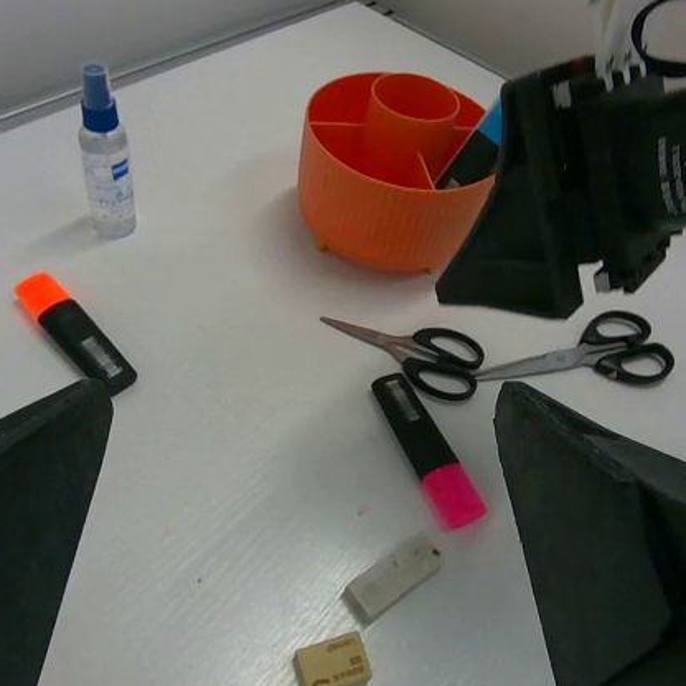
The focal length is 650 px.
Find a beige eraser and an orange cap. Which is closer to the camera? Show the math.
Beige eraser: at (332, 668), depth ≈ 30.3 cm
Orange cap: at (40, 291), depth ≈ 41.7 cm
Comparison: 30.3 < 41.7
Answer: beige eraser
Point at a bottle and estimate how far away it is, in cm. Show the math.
Pixel: (101, 137)
Endpoints: (82, 154), (128, 146)
Apparent span = √((128 - 82)² + (154 - 146)²) = 47 px
Real span ≈ 3.0 cm
Distance = focal length × real span / apparent span = 650 × 3.0 / 47 = 41.5 cm
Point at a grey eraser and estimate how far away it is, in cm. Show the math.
Pixel: (416, 558)
Endpoints: (353, 607), (435, 545)
Apparent span = √((435 - 353)² + (607 - 545)²) = 103 px
Real span ≈ 5.5 cm
Distance = focal length × real span / apparent span = 650 × 5.5 / 103 = 34.7 cm
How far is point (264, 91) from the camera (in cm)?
63.7
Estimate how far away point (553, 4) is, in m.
0.73
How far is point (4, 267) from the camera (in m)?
0.45
